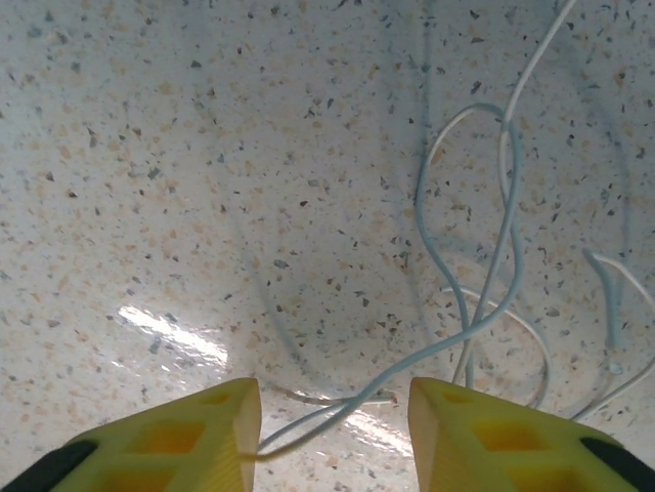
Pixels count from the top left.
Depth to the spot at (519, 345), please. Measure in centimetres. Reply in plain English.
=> The estimated depth of the spot at (519, 345) from the camera is 13.2cm.
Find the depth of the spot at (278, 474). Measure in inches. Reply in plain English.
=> The spot at (278, 474) appears at a camera distance of 5.1in.
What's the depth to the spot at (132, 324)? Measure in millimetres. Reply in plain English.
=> The z-distance from the camera to the spot at (132, 324) is 125mm.
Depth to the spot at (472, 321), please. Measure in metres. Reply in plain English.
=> In camera coordinates, the spot at (472, 321) has a depth of 0.130m.
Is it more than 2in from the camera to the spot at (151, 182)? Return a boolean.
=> True
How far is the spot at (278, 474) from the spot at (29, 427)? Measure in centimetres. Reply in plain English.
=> Taking depth into account, the spot at (278, 474) and the spot at (29, 427) are 8.0cm apart.
